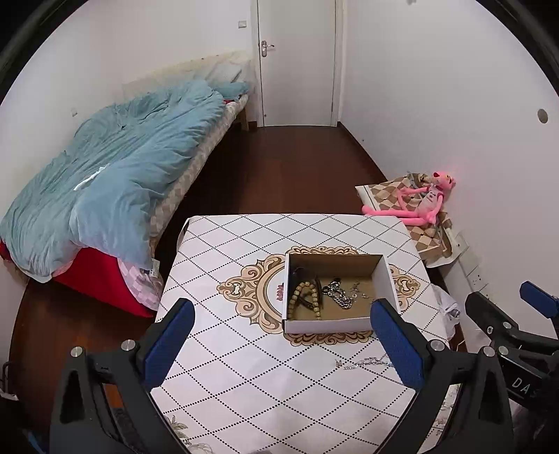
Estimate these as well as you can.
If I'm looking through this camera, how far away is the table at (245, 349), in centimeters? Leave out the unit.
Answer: 31.6
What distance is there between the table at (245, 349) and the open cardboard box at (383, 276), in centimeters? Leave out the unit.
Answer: 26.9
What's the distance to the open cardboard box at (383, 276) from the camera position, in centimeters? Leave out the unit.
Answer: 34.4
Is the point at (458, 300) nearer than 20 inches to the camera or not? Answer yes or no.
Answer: no
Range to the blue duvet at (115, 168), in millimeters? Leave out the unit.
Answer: 447
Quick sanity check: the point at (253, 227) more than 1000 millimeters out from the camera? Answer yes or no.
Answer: no
